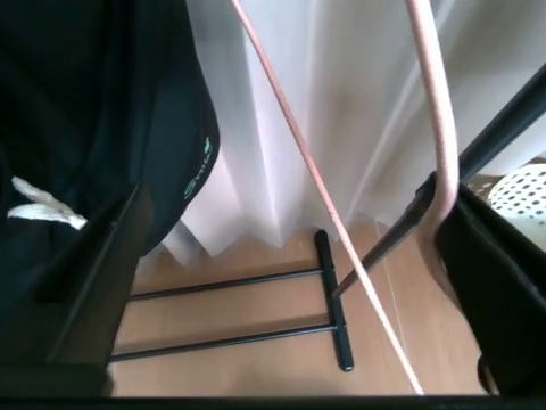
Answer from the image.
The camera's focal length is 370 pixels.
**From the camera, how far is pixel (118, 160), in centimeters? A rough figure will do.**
35 centimeters

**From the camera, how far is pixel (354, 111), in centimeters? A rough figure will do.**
60 centimeters

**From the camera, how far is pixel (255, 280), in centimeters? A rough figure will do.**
116 centimeters

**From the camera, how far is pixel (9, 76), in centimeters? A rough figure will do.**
23 centimeters

